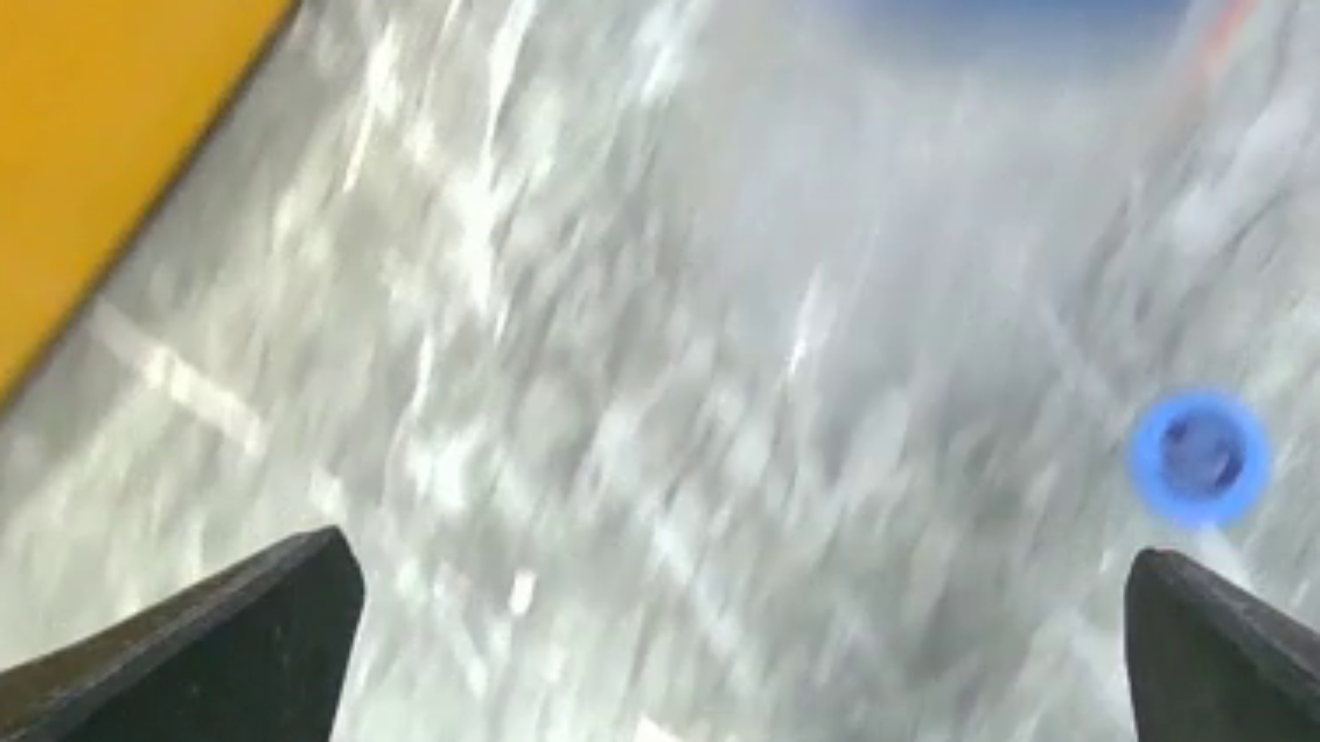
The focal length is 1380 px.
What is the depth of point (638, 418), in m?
0.33
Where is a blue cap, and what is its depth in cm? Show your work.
Position in the image: (1195, 446)
Edges: (1129, 458), (1269, 458)
Size in pixels = 1269 - 1129 = 140 px
Real size ≈ 3.2 cm
Depth = focal length * real size / size in pixels = 1380 * 3.2 / 140 = 31.5 cm
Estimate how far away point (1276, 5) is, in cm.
34.7
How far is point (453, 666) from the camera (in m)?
0.32
